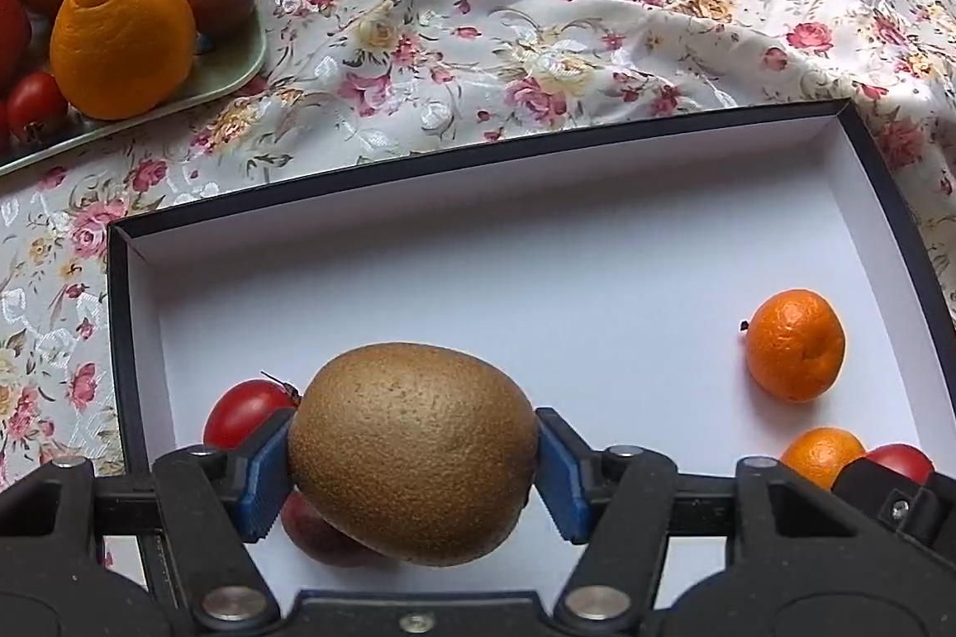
### How far does the green plate near (236, 57) lie from the point of view of this shot?
270 millimetres.

### Give me the range from the camera to the mandarin near (796, 337).
195 millimetres.

### Before I do anything, I need to know how wide the kiwi near (411, 441) is.
51 millimetres.

### how far is the mandarin near (796, 337) from the green plate near (236, 57) in real life
268 millimetres.

